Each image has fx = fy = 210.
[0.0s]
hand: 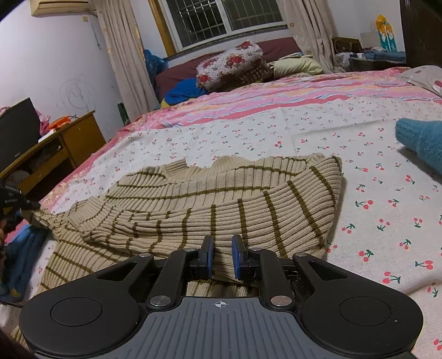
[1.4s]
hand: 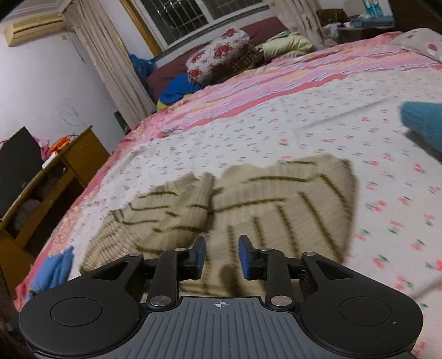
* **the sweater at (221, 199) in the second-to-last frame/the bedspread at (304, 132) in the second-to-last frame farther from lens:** the bedspread
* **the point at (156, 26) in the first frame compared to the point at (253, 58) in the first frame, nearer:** the point at (253, 58) in the first frame
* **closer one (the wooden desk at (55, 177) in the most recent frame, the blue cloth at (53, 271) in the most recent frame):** the blue cloth
